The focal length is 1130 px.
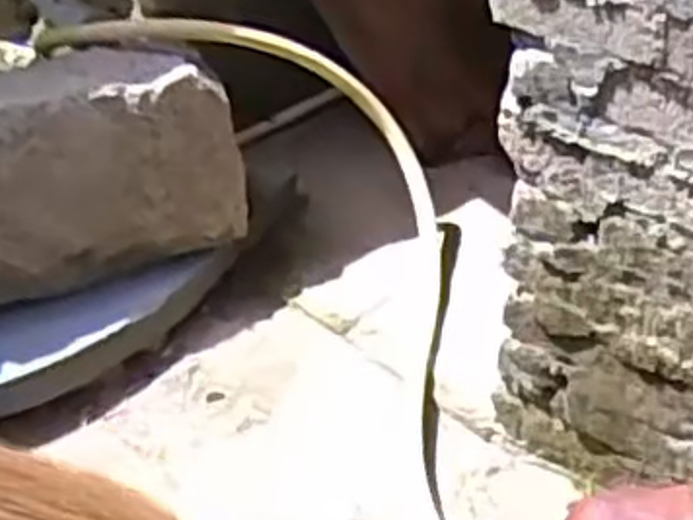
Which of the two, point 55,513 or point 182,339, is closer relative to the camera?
point 55,513

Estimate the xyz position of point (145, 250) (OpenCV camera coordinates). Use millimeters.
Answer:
(-227, -11, 1332)

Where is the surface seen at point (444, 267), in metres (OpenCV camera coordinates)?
(0.119, 0.009, 1.366)

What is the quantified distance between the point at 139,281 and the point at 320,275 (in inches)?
8.55

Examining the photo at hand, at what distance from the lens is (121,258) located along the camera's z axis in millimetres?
1323

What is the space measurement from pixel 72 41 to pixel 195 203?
0.235m

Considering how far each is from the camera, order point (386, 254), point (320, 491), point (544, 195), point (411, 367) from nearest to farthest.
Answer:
1. point (544, 195)
2. point (320, 491)
3. point (411, 367)
4. point (386, 254)

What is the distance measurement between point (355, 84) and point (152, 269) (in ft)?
1.062

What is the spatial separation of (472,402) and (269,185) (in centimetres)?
49.0

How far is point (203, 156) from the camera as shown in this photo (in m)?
1.313

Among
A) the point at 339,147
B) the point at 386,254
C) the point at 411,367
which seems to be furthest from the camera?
the point at 339,147

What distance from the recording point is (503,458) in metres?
1.130

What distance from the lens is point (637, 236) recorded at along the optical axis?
90.5cm

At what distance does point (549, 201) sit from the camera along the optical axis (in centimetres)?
94.9

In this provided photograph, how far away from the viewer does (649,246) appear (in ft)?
2.959

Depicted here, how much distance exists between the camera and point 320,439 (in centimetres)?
119.9

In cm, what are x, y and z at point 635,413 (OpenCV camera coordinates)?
(25.7, 13.7, 98.8)

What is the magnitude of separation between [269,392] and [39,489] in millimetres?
569

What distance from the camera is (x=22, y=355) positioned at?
1.302 meters

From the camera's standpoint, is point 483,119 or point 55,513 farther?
point 483,119

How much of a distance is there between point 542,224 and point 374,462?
1.087 feet

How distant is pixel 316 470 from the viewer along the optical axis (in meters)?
1.159
